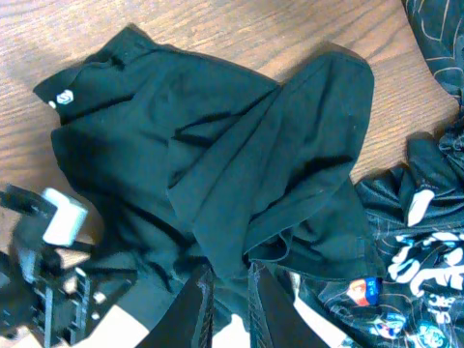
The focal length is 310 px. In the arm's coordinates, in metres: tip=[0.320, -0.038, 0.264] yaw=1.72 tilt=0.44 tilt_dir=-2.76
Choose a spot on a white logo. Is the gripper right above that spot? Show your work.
White logo: at (67, 96)
Going straight down, the gripper lands at: (254, 203)
Error right in the image ~ -0.233 m
Error up in the image ~ 0.128 m
Image right, in the arm's axes = (cos(yaw), sin(yaw)) = (cos(1.72), sin(1.72)) = (-0.149, 0.989)
Image up, in the arm's axes = (-sin(yaw), cos(yaw)) = (-0.989, -0.149)
Move = error right * image right + error up * image up = -0.233 * (-0.149, 0.989) + 0.128 * (-0.989, -0.149) = (-0.092, -0.250) m
New position = tip + move = (0.320, -0.038) + (-0.092, -0.250) = (0.228, -0.288) m
Distance to move = sqrt((-0.092)**2 + (-0.250)**2) = 0.266 m
Lined up (within 0.02 m)? 0.266 >= 0.02, so no
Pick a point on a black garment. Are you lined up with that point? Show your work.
Black garment: at (206, 153)
Going straight down, the gripper lands at: (254, 203)
Error right in the image ~ -0.055 m
Error up in the image ~ 0.056 m
Image right, in the arm's axes = (cos(yaw), sin(yaw)) = (cos(1.72), sin(1.72)) = (-0.149, 0.989)
Image up, in the arm's axes = (-sin(yaw), cos(yaw)) = (-0.989, -0.149)
Move = error right * image right + error up * image up = -0.055 * (-0.149, 0.989) + 0.056 * (-0.989, -0.149) = (-0.047, -0.063) m
New position = tip + move = (0.320, -0.038) + (-0.047, -0.063) = (0.273, -0.101) m
Distance to move = sqrt((-0.047)**2 + (-0.063)**2) = 0.079 m
Lined up (within 0.02 m)? 0.079 >= 0.02, so no
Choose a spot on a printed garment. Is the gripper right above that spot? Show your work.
Printed garment: at (453, 204)
Going straight down, the gripper lands at: (254, 203)
Error right in the image ~ 0.204 m
Error up in the image ~ 0.003 m
Image right, in the arm's axes = (cos(yaw), sin(yaw)) = (cos(1.72), sin(1.72)) = (-0.149, 0.989)
Image up, in the arm's axes = (-sin(yaw), cos(yaw)) = (-0.989, -0.149)
Move = error right * image right + error up * image up = 0.204 * (-0.149, 0.989) + 0.003 * (-0.989, -0.149) = (-0.033, 0.201) m
New position = tip + move = (0.320, -0.038) + (-0.033, 0.201) = (0.287, 0.163) m
Distance to move = sqrt((-0.033)**2 + 0.201**2) = 0.204 m
Lined up (within 0.02 m)? 0.204 >= 0.02, so no
